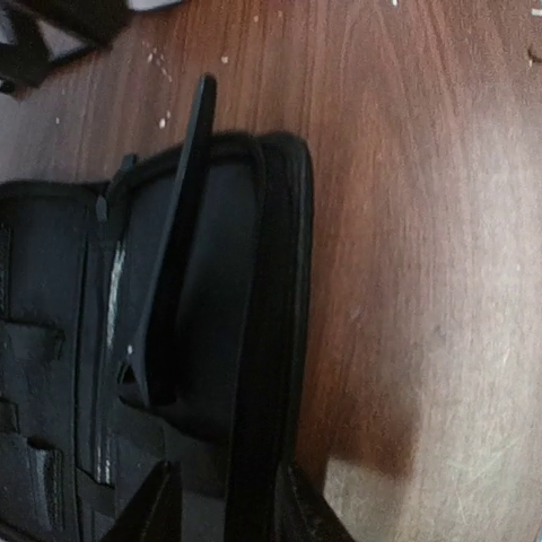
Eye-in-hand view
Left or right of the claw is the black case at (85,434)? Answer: Left.
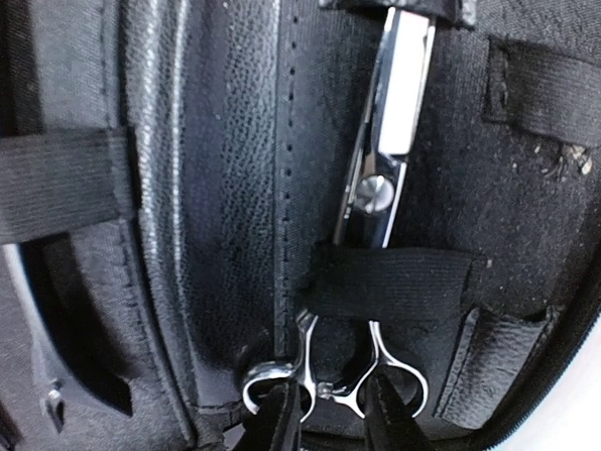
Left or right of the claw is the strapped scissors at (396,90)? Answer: Right.
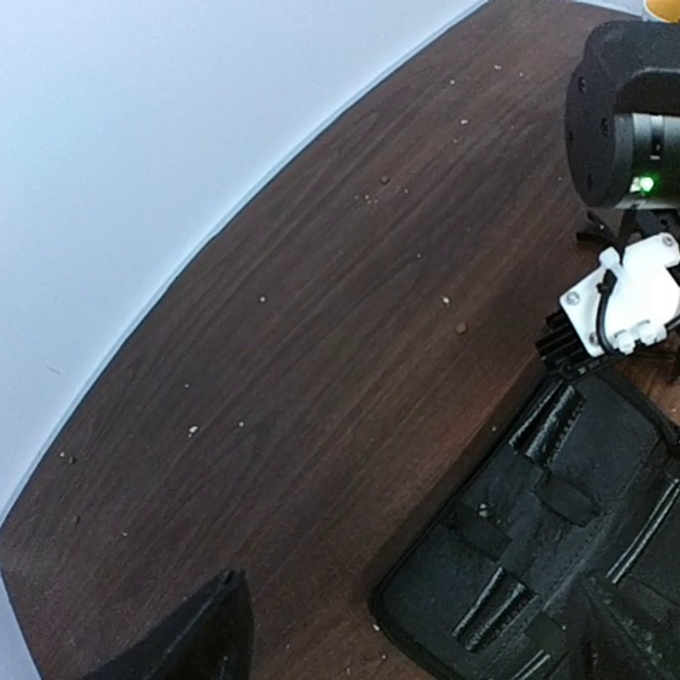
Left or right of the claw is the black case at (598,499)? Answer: Right.
